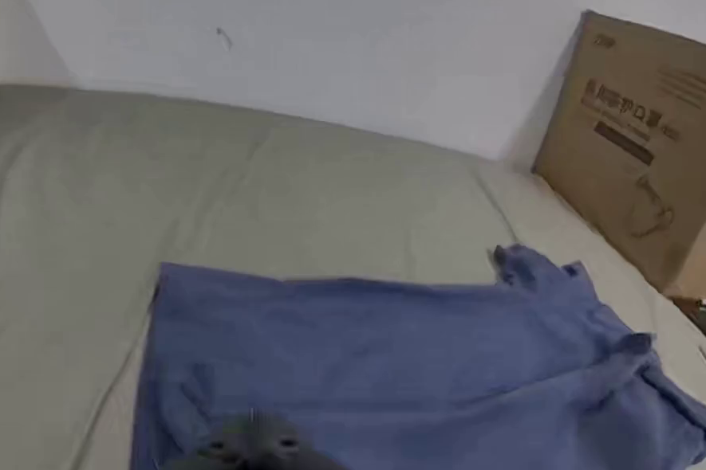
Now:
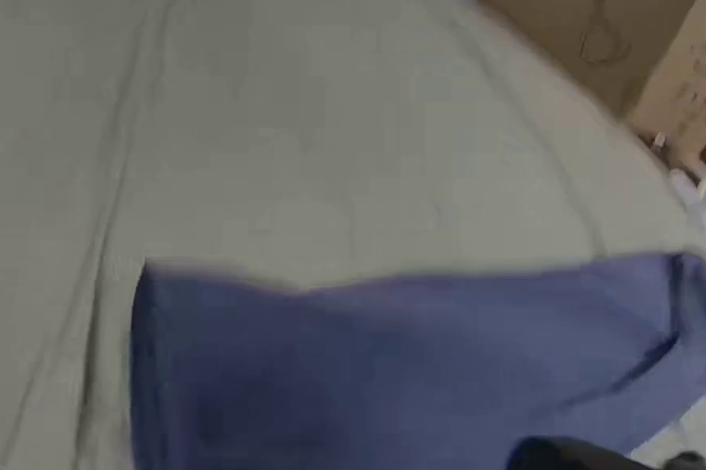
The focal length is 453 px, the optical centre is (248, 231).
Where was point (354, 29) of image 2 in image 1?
[392, 215]
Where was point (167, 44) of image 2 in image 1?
[208, 226]
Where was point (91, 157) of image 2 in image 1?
[116, 328]
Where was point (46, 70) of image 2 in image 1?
[98, 238]
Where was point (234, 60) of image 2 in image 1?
[265, 247]
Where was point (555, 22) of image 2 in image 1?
[603, 194]
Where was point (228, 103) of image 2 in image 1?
[248, 291]
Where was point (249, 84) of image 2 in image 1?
[272, 274]
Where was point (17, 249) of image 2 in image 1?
[38, 395]
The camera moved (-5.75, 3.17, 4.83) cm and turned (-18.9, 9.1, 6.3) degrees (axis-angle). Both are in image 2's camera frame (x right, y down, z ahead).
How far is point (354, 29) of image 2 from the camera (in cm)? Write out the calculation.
Match in image 1: (392, 215)
Lens distortion: too large to triangulate
Depth by eye ≈ 62.5 cm
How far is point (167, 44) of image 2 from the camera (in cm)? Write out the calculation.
Match in image 1: (208, 226)
Lens distortion: too large to triangulate
Depth by eye ≈ 47.2 cm
